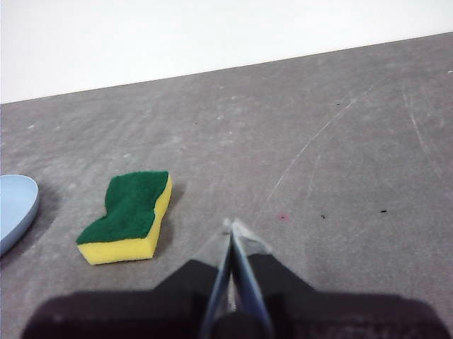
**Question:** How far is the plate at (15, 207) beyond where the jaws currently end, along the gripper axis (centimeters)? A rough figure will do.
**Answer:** The plate at (15, 207): 23 cm.

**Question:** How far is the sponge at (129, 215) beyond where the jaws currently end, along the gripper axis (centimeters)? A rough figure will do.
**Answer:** The sponge at (129, 215): 15 cm.

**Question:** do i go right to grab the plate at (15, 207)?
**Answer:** no

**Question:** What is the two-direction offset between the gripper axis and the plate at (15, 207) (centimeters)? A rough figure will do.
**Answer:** The alignment correction needed for the plate at (15, 207) in the end effector's frame is 26 cm to the left and 11 cm down.

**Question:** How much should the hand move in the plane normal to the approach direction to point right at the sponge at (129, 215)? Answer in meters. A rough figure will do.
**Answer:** Move the gripper 0.10 m to the left and 0.08 m down.

